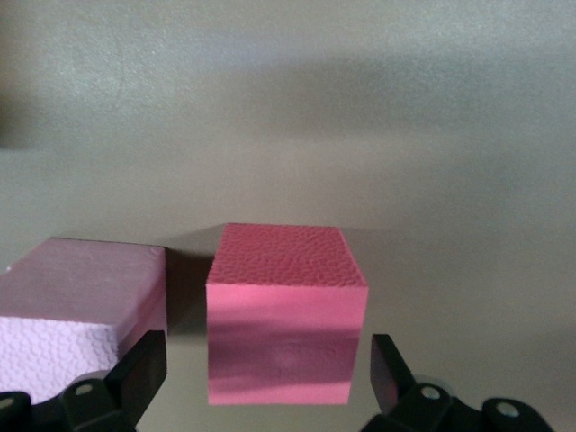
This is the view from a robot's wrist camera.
The scene depth at the red block near (x=287, y=333) is 134 mm.
The pink block near (x=81, y=305) sits 134 mm from the camera.
Aligning the claw with the pink block near (x=81, y=305) in the tool frame takes 71 mm to the left and 32 mm up.
